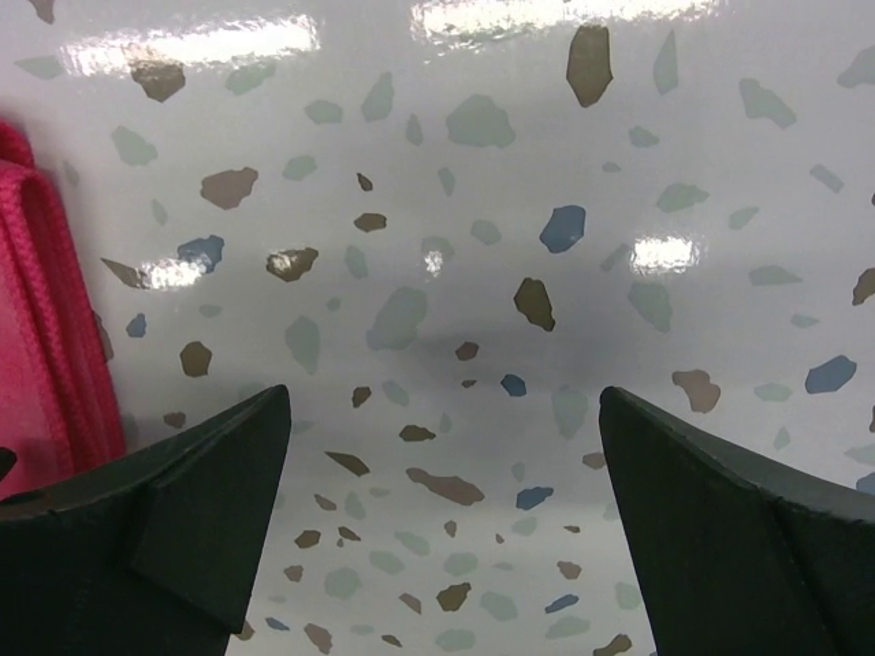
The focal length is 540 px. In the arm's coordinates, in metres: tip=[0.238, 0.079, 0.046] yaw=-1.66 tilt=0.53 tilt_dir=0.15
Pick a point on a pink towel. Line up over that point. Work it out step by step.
Pink towel: at (59, 410)
Going straight down, the gripper lands at: (460, 348)
Gap right in the image ≈ -0.147 m
Gap up in the image ≈ -0.025 m
Image right, in the arm's axes = (cos(yaw), sin(yaw)) = (cos(-1.66), sin(-1.66)) = (-0.089, -0.996)
Image up, in the arm's axes = (-sin(yaw), cos(yaw)) = (0.996, -0.089)
Move = gap right × image right + gap up × image up = -0.147 × (-0.089, -0.996) + (-0.025) × (0.996, -0.089) = (-0.012, 0.149) m
New position = tip + move = (0.238, 0.079) + (-0.012, 0.149) = (0.226, 0.228) m
Distance to move = √((-0.012)² + 0.149²) = 0.149 m
Lined up before moving (within 0.02 m)? 0.149 ≥ 0.02, so no
